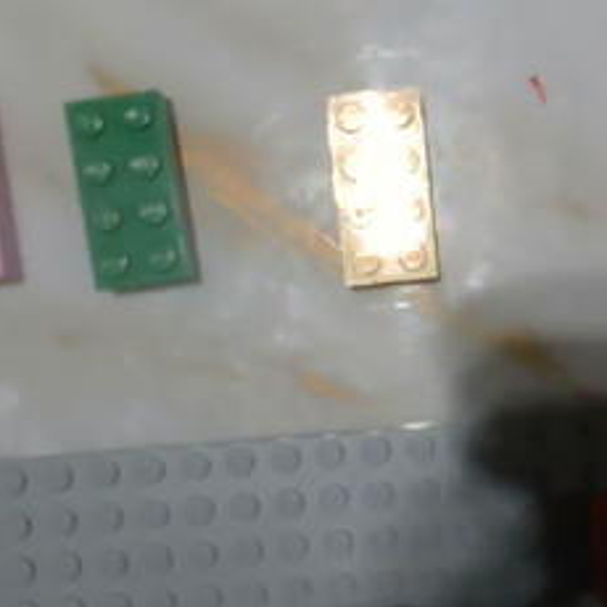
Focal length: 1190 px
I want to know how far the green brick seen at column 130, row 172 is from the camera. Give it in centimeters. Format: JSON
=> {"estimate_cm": 20.2}
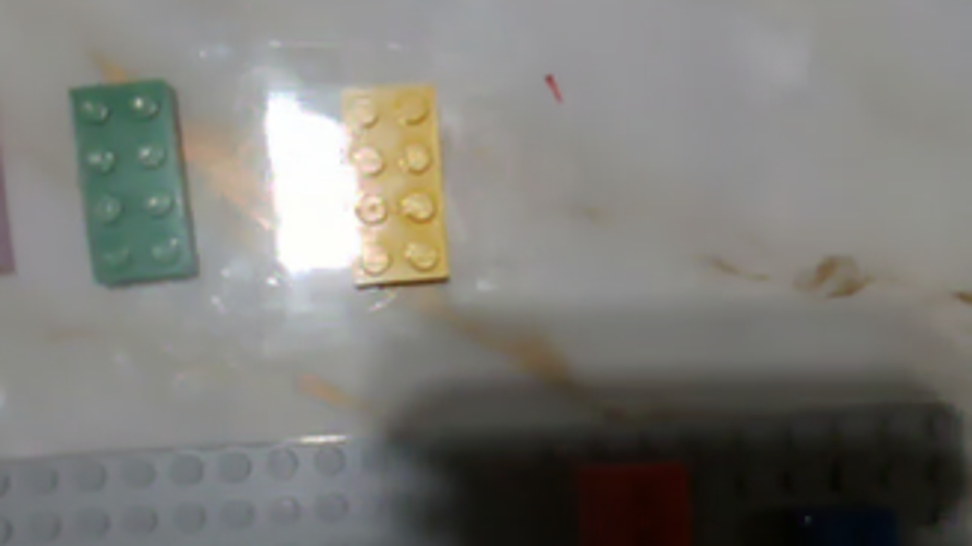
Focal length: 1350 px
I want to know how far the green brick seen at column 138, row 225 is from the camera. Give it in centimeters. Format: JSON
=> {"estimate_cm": 22.1}
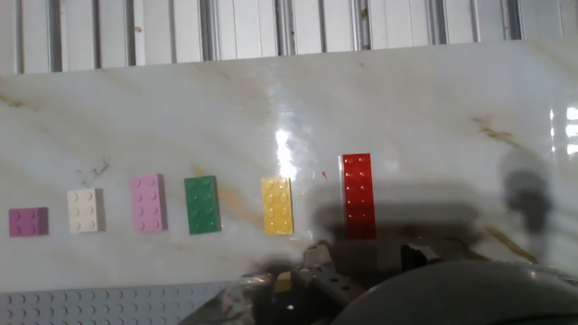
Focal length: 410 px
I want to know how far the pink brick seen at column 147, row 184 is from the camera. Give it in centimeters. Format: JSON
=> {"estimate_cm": 23.1}
